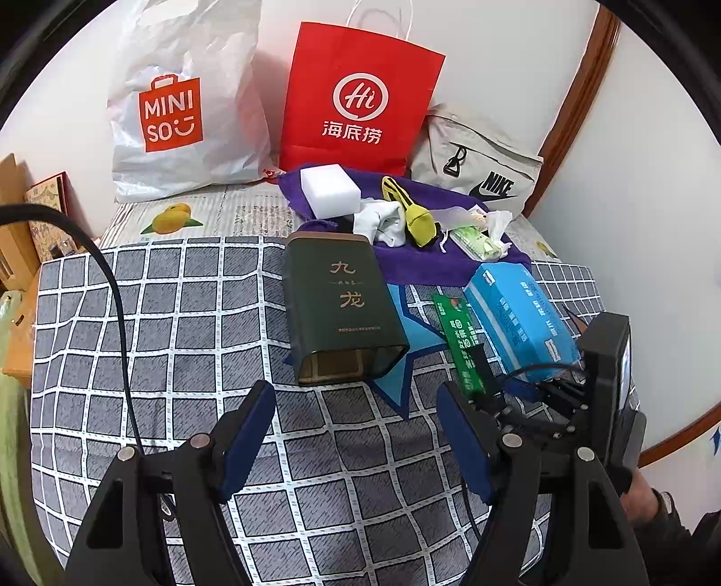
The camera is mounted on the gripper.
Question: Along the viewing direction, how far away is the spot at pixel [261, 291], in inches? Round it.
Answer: Estimated at 10 in.

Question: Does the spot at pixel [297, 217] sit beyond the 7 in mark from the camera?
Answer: Yes.

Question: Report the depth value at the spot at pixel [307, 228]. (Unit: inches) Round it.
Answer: It's 11 in away.

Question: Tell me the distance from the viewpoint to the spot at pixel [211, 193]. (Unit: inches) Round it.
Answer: About 14 in.

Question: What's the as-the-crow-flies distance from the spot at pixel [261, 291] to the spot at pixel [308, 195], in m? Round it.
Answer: They're about 0.12 m apart.

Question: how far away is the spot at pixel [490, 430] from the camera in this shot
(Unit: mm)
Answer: Its depth is about 80 mm.

